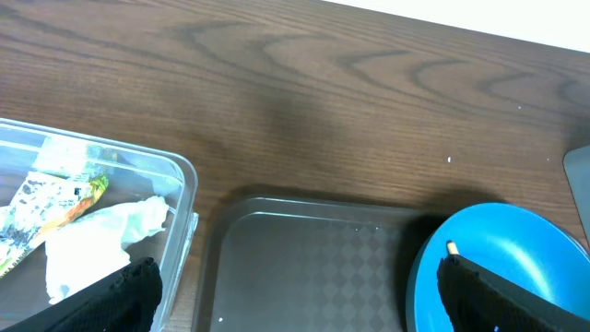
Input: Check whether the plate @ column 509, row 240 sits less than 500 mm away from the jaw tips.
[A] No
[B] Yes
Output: [B] Yes
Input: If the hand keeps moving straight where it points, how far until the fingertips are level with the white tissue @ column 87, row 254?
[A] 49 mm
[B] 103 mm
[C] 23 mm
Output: [B] 103 mm
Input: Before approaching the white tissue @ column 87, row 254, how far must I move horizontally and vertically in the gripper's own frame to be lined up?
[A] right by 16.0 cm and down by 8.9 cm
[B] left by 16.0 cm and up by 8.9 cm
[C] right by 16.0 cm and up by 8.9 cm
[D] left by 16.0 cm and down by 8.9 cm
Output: [D] left by 16.0 cm and down by 8.9 cm
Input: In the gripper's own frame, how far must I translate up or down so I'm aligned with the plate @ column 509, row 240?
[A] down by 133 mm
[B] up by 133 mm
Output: [A] down by 133 mm
